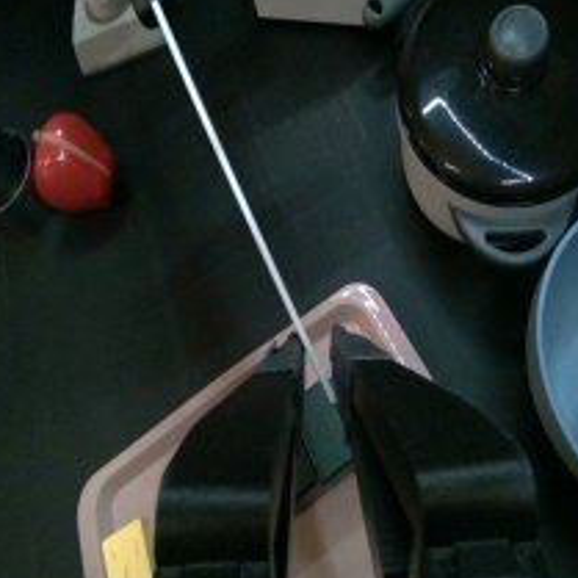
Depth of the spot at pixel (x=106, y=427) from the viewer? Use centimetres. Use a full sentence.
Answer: From the lens, the spot at pixel (x=106, y=427) is about 29.3 centimetres away.
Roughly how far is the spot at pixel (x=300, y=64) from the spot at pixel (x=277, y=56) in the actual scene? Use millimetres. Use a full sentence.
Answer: In the real scene, the spot at pixel (x=300, y=64) and the spot at pixel (x=277, y=56) are separated by 21 millimetres, point to point.
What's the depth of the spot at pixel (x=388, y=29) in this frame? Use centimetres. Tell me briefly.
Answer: The spot at pixel (x=388, y=29) sits 33.2 centimetres from the camera.
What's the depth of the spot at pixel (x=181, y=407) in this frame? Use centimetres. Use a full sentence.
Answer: The distance between the lens and the spot at pixel (x=181, y=407) is 27.7 centimetres.
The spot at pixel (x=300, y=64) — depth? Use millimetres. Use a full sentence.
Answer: The estimated depth of the spot at pixel (x=300, y=64) from the camera is 346 millimetres.
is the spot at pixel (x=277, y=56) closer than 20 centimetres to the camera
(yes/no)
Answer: no
